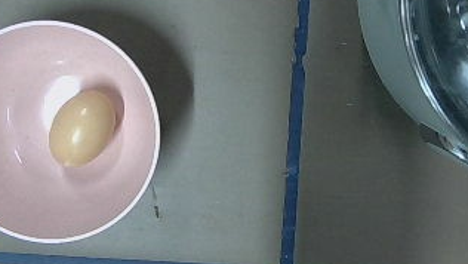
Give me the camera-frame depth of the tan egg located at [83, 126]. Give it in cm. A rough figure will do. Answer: 49 centimeters.
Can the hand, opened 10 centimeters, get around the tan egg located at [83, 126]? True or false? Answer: True.
